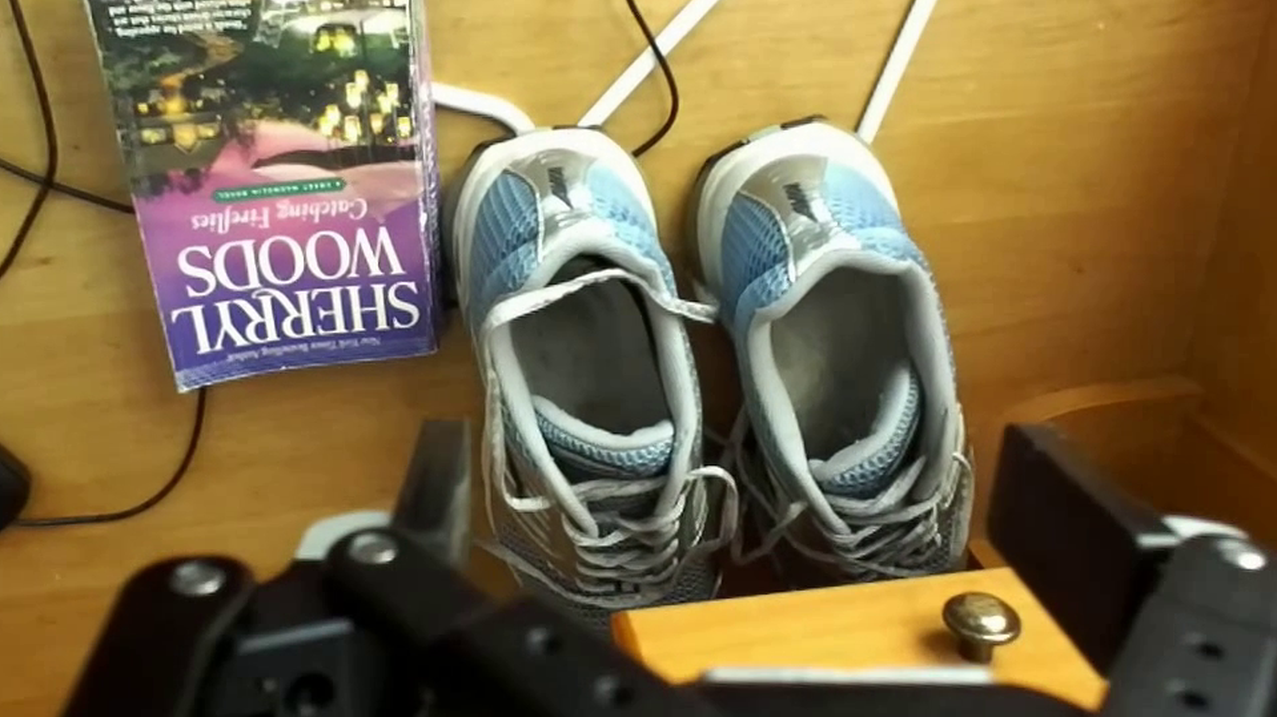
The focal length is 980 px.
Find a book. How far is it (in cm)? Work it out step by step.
Position in the image: (253, 3)
Endpoints: (122, 153), (433, 131)
Apparent size = √((433 - 122)² + (153 - 131)²) = 312 px
True size ≈ 10.9 cm
Depth = focal length × true size / apparent size = 980 × 10.9 / 312 = 34.2 cm
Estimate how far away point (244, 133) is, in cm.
35.0
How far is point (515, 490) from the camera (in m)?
0.39
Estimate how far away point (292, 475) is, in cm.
46.7
